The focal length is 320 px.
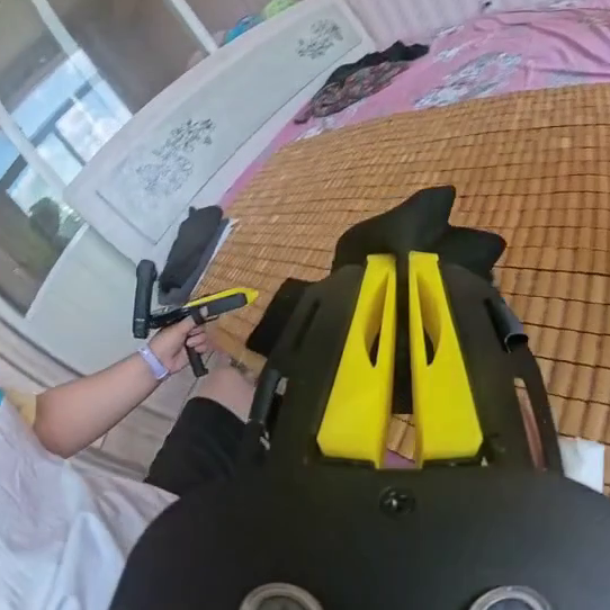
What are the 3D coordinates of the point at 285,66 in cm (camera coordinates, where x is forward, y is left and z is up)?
(155.8, 20.7, 137.5)

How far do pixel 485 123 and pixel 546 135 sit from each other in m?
0.190

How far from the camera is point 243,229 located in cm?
114.8

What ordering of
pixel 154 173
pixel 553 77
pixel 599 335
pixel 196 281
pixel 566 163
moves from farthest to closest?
pixel 154 173 > pixel 196 281 > pixel 553 77 > pixel 566 163 > pixel 599 335

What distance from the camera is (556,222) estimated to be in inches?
14.60

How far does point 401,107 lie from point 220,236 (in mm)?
834

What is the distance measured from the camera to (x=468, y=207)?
0.520 meters

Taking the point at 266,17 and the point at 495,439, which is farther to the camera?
the point at 266,17

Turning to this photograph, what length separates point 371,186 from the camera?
77.0 cm

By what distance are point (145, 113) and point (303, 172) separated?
913 millimetres

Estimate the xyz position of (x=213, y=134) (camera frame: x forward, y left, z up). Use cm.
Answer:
(147.4, 51.7, 83.4)

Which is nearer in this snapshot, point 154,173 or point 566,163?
point 566,163

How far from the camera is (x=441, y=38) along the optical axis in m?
1.220

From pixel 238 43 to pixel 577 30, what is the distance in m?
1.696

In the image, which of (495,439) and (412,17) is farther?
(412,17)

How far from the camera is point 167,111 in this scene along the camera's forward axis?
1.338 metres

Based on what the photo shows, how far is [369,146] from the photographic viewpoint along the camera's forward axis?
91.2 cm

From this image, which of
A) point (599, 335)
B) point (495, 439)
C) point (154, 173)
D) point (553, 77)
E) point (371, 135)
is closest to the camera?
point (495, 439)

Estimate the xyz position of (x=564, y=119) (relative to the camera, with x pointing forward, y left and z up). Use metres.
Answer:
(0.442, -0.549, 0.402)

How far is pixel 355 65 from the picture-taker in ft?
4.721

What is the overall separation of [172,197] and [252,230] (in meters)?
0.645

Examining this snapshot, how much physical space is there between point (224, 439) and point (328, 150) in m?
1.009

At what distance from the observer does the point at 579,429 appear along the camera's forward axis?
0.245 meters
